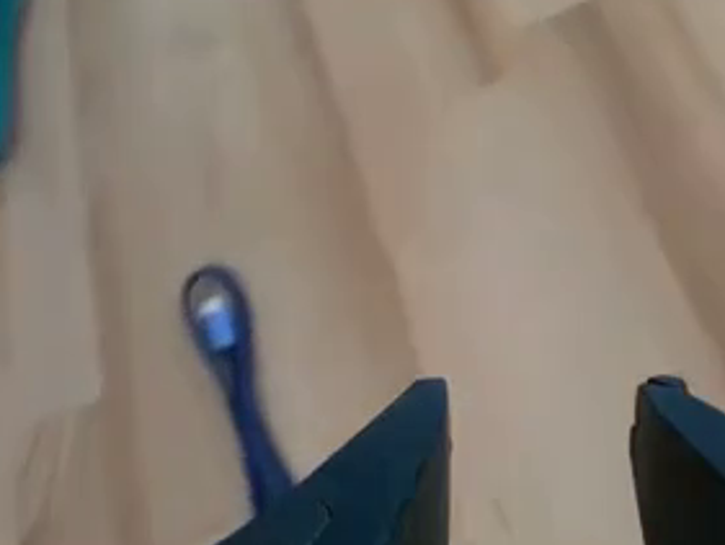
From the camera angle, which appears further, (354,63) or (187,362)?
(354,63)

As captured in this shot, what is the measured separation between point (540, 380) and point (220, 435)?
0.134m

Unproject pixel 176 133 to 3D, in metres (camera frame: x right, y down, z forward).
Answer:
(-0.092, -0.071, 0.441)

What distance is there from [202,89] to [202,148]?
3.9 cm

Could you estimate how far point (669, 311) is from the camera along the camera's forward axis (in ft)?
1.027

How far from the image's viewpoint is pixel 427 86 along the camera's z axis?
40.1cm

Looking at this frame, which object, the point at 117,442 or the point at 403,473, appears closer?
the point at 403,473

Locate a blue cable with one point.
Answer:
(233,365)

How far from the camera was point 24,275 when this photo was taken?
0.431m

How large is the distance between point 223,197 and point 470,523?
197mm

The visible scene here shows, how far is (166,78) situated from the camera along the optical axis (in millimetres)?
461

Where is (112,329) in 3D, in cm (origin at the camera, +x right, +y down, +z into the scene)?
(-11.2, 2.6, 39.9)

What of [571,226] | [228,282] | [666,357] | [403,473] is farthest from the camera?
[228,282]

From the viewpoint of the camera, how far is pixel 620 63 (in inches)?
14.55

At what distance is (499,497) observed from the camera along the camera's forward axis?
0.305 m

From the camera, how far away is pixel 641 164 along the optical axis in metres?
0.345

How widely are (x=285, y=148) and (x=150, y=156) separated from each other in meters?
0.074

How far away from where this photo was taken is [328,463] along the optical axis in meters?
0.081
